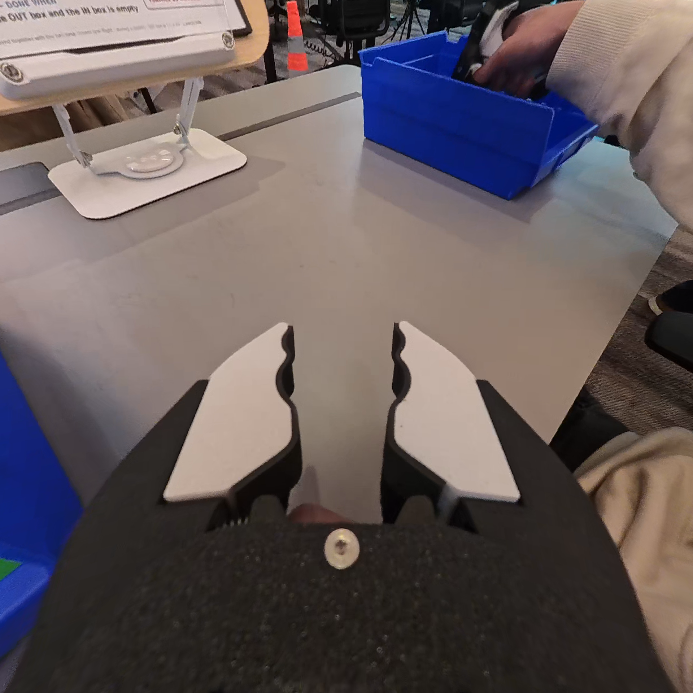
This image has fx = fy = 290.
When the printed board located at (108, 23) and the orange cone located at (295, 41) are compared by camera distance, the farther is the orange cone.
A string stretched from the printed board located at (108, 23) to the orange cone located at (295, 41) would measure sixty-six inches.
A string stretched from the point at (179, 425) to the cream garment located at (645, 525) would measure fifteen inches.
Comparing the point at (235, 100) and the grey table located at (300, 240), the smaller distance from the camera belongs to the grey table located at (300, 240).
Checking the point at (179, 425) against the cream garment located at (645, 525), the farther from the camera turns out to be the cream garment located at (645, 525).
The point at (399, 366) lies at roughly four inches from the camera.
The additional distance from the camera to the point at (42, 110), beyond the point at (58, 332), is thirty-six inches.
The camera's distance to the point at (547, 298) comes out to eleven inches.
